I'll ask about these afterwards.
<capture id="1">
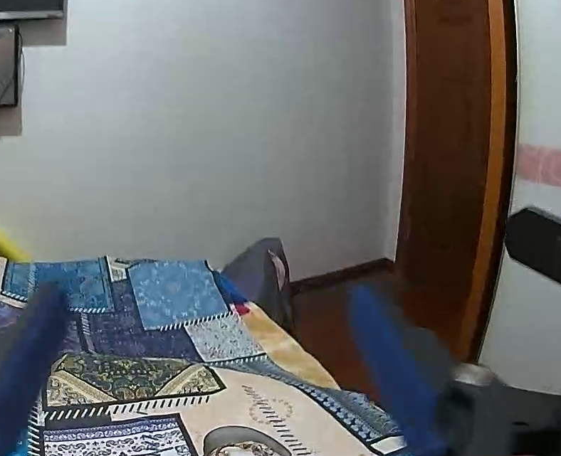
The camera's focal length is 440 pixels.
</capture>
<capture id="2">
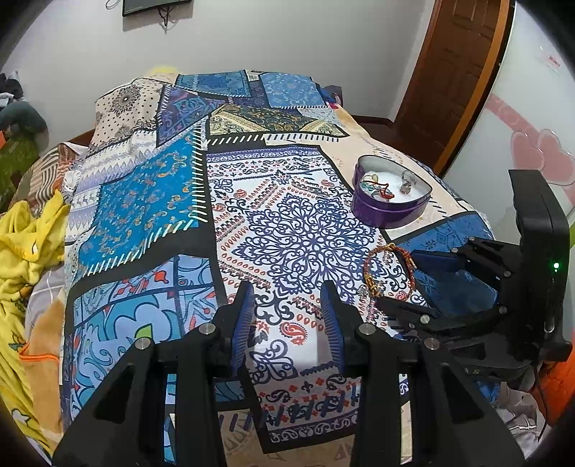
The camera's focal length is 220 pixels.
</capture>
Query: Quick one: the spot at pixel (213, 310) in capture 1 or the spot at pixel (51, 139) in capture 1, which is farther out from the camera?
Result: the spot at pixel (51, 139) in capture 1
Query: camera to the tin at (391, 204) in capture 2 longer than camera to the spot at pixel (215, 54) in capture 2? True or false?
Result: false
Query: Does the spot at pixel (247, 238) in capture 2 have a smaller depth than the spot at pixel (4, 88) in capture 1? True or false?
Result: true
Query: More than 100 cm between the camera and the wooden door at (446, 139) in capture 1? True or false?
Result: true
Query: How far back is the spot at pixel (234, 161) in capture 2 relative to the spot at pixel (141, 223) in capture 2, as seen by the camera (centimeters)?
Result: 7 cm
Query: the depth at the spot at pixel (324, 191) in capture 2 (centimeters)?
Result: 26 cm
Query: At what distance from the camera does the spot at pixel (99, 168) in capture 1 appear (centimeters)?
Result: 153 cm
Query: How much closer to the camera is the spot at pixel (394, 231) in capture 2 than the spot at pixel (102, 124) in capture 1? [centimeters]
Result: 127 cm
